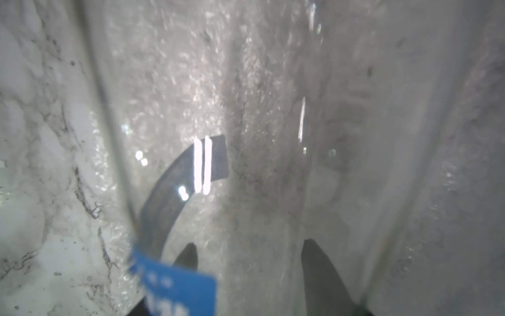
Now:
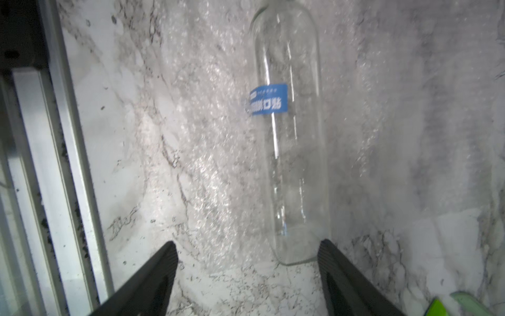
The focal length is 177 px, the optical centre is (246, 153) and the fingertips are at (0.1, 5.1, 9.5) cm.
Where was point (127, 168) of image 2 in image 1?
[15, 202]
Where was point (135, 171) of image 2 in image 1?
[29, 209]
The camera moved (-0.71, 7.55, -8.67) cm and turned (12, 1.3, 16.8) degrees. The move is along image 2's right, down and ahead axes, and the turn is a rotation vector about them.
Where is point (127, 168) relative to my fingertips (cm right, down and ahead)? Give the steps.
Same point in image 1: (15, 202)
Lens distortion: small
With the camera's turn undone = (15, 202) rotated by (-12, -1.3, -16.8) degrees = (5, 327)
Shift in y = 327 − 168 = 159 px
Pixels from centre = 327 − 153 = 174 px
Depth = (focal length × move down − pixels from centre × move ahead) ÷ shift = (177 × 7.55 − 174 × (-8.67)) ÷ 159 = (1336.35 − (-1508.58)) ÷ 159 = 2844.93 ÷ 159 = 17.9 cm
Right of the camera = (x − centre x) × depth ÷ focal length = (127 − 246) × 17.9 ÷ 177 = -12.0 cm
Down from the camera = (y − centre y) × depth ÷ focal length = (168 − 153) × 17.9 ÷ 177 = 1.5 cm
Offset = (right, down, depth) − fingertips = (-12.0, 1.5, 17.9) − (0.1, 5.1, 9.5) = (-12.1, -3.6, 8.4) cm
Would the fingertips close on that exact spot? no
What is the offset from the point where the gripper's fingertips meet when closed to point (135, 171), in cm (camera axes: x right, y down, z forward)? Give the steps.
Same point in image 1: (29, 209)
Lens distortion: small
With the camera's turn undone = (29, 209) rotated by (-12, -1.3, -16.8) degrees = (22, 331)
Shift in y = 331 − 171 = 160 px
Pixels from centre = 331 − 153 = 178 px
Depth = (focal length × move down − pixels from centre × move ahead) ÷ shift = (177 × 7.55 − 178 × (-8.67)) ÷ 160 = (1336.35 − (-1543.26)) ÷ 160 = 2879.61 ÷ 160 = 18.0 cm
Right of the camera ≈ -11.2 cm
Down from the camera ≈ 1.7 cm
Offset = (right, down, depth) − fingertips = (-11.2, 1.7, 18.0) − (0.1, 5.1, 9.5) = (-11.3, -3.4, 8.5) cm
Would the fingertips close on that exact spot? no
